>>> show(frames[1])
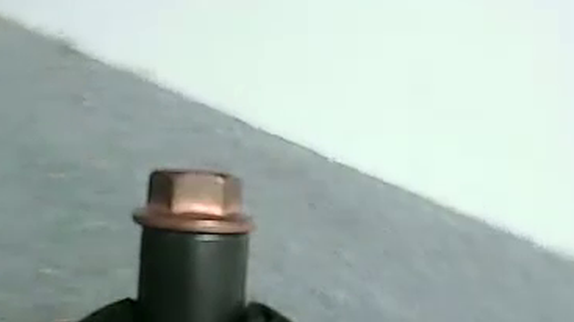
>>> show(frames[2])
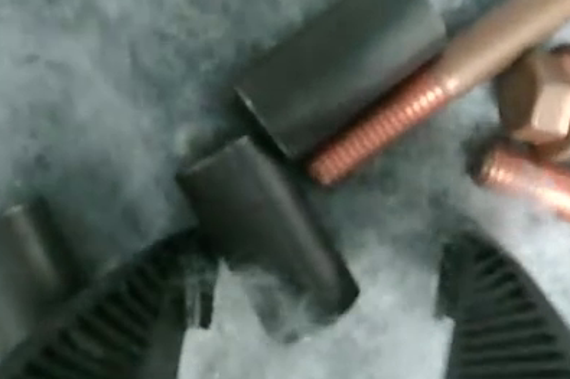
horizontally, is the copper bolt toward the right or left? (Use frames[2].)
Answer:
right
